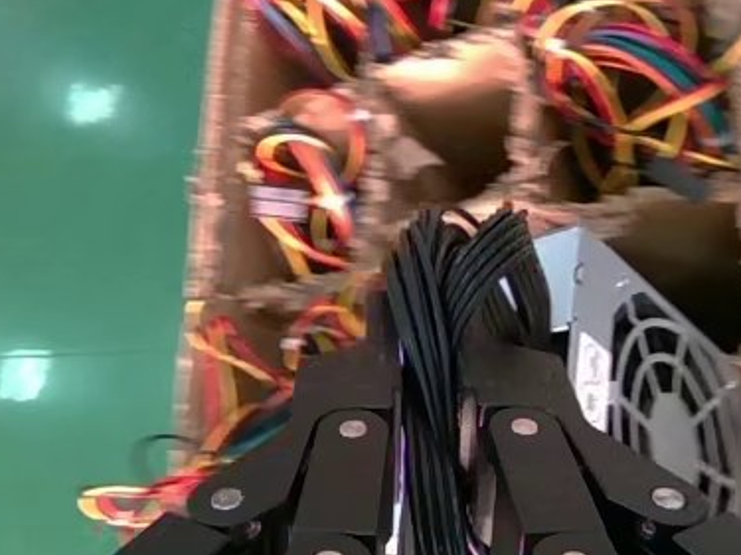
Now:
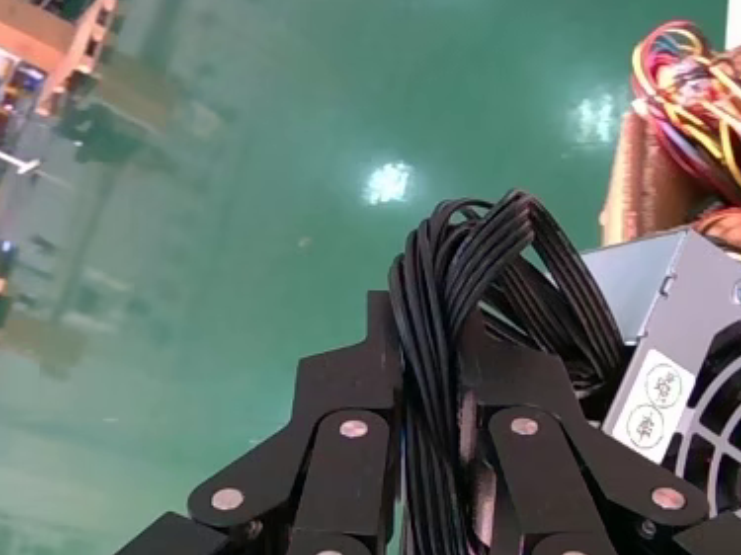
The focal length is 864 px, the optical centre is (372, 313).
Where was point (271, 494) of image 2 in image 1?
on the gripper
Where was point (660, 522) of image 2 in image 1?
on the gripper
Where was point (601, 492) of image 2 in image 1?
on the gripper
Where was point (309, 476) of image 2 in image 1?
on the gripper
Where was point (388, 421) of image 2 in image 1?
on the gripper
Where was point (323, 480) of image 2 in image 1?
on the gripper
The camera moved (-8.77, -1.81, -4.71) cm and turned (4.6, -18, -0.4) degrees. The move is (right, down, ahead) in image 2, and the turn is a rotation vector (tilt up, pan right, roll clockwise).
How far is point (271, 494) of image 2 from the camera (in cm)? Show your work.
In image 1: it moves with the camera, so can't triangulate
Estimated depth: about 11.1 cm
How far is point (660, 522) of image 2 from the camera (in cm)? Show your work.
In image 1: it moves with the camera, so can't triangulate
Estimated depth: about 10.6 cm
